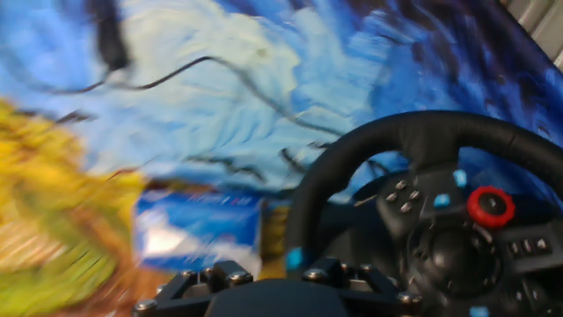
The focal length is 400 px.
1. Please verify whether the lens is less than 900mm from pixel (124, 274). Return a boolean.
true
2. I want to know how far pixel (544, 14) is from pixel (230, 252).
410mm
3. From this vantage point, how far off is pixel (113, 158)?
455mm
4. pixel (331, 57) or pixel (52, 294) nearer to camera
pixel (331, 57)
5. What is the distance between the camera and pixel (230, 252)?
437mm
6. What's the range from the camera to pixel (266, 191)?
461mm
